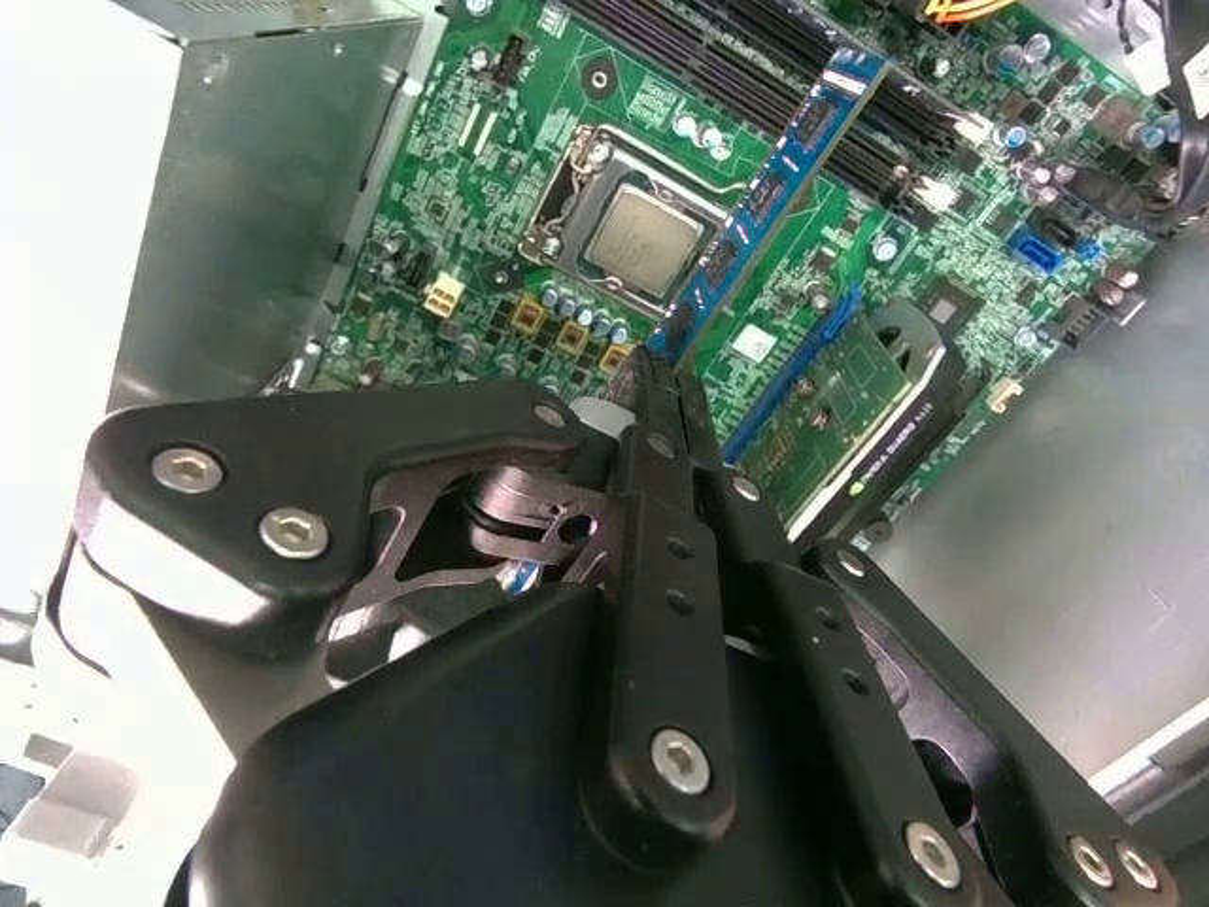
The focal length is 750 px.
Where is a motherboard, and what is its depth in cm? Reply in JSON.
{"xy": [586, 142], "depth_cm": 24.6}
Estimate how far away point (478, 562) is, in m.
0.115
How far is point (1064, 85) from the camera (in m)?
0.233
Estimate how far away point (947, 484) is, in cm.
30.6
